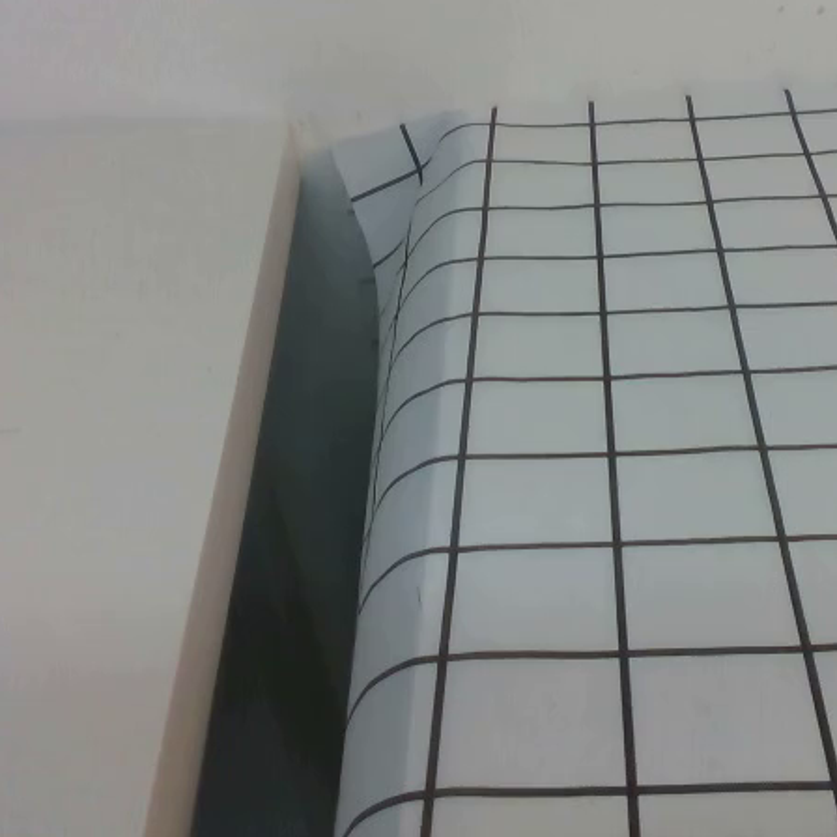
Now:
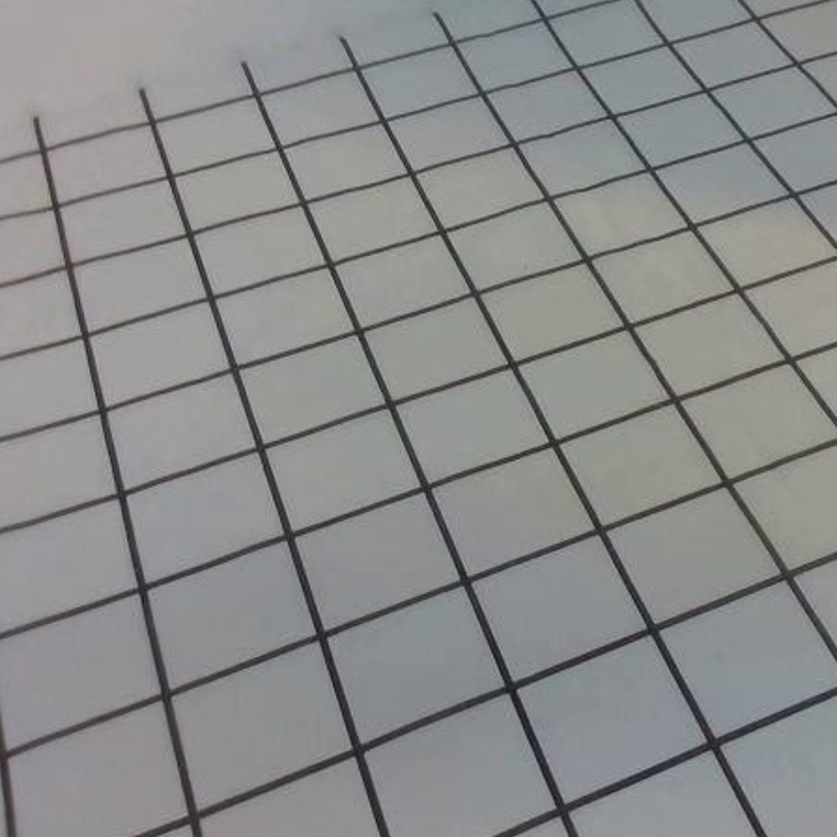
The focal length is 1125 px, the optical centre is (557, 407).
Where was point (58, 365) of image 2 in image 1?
[571, 272]
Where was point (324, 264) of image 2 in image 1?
[835, 244]
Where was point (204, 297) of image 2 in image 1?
[714, 249]
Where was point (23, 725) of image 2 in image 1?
[480, 530]
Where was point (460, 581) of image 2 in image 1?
out of view
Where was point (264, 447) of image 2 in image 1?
[749, 372]
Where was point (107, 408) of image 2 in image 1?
[607, 312]
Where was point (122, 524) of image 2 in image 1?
[603, 399]
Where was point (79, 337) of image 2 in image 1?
[594, 257]
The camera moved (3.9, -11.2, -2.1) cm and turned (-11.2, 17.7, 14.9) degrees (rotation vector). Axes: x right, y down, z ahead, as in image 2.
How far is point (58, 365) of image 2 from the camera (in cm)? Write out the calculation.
In image 1: (571, 272)
Lens distortion: small
Corrected for the turn = (571, 272) rotated by (11.2, -17.7, -14.9) degrees = (138, 77)
Parallax in y = 77 − 365 = -288 px
Pixels from centre = 77 − 407 = -330 px
Depth = (focal length × move down − pixels from centre × move ahead) / parallax = (1125 × (-11.2) − (-330) × (-2.1)) / (-288) = (-12600 − 693) / (-288) = -13293 / (-288) = 46.2 cm
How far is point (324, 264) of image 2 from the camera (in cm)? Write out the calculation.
In image 1: (835, 244)
Lens distortion: small
Corrected for the turn = (835, 244) rotated by (11.2, -17.7, -14.9) degrees = (408, -7)
Parallax in y = -7 − 264 = -271 px
Pixels from centre = -7 − 407 = -414 px
Depth = (focal length × move down − pixels from centre × move ahead) / parallax = (1125 × (-11.2) − (-414) × (-2.1)) / (-271) = (-12600 − 869.4) / (-271) = -13469.4 / (-271) = 49.7 cm
